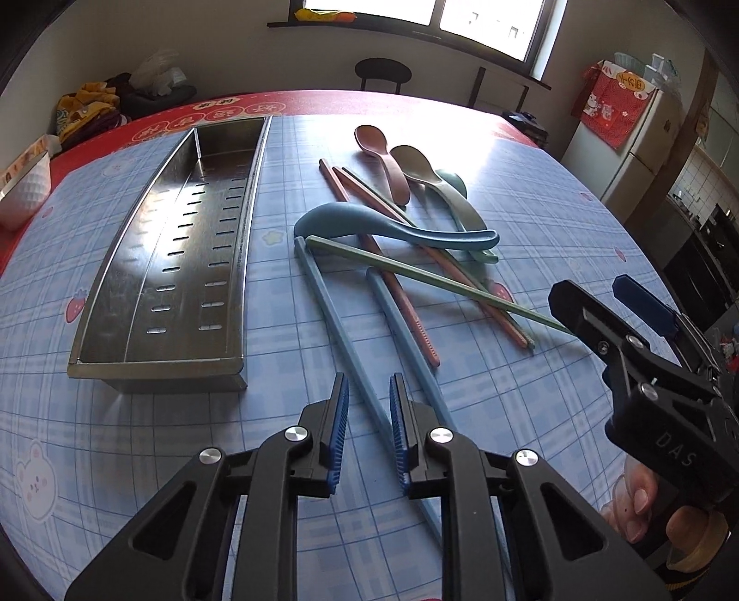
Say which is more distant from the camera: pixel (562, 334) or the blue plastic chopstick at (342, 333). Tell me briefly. Farther: pixel (562, 334)
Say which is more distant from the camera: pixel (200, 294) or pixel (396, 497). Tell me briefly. Farther: pixel (200, 294)
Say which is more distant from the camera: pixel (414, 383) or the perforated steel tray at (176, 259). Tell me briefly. Farther: the perforated steel tray at (176, 259)
